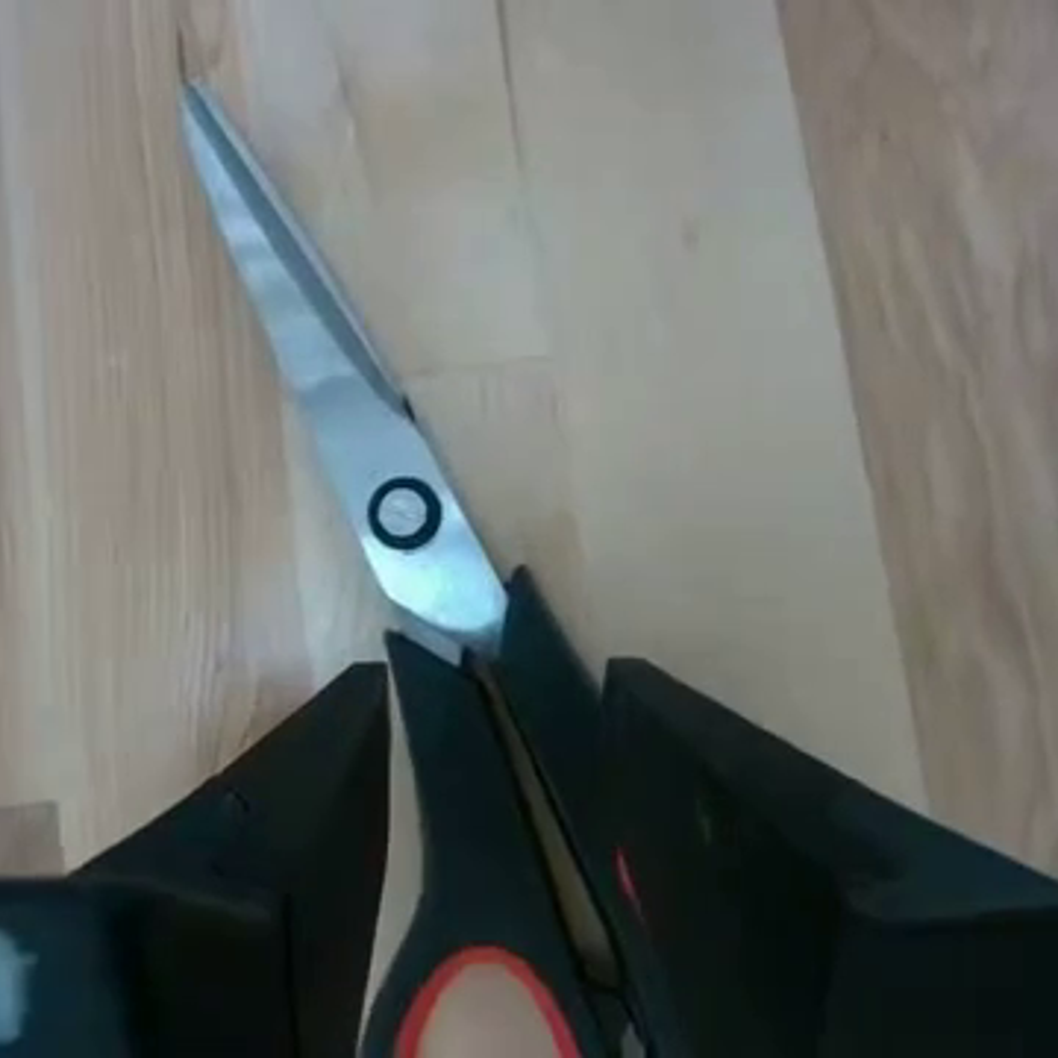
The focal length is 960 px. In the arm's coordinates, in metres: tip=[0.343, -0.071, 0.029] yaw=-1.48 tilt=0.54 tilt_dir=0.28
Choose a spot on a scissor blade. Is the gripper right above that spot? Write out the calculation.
Scissor blade: pixel (433, 571)
Spot straight below the gripper: (511, 705)
Gap right in the image ≈ -0.011 m
Gap up in the image ≈ 0.019 m
Image right, in the arm's axes = (cos(yaw), sin(yaw)) = (cos(-1.48), sin(-1.48)) = (0.091, -0.996)
Image up, in the arm's axes = (-sin(yaw), cos(yaw)) = (0.996, 0.091)
Move = gap right × image right + gap up × image up = -0.011 × (0.091, -0.996) + 0.019 × (0.996, 0.091) = (0.018, 0.013) m
Goal = tip + move = (0.343, -0.071) + (0.018, 0.013) = (0.361, -0.058) m
Length of the move = √(0.018² + 0.013²) = 0.022 m
Lined up (within 0.02 m)? 0.022 ≥ 0.02, so no
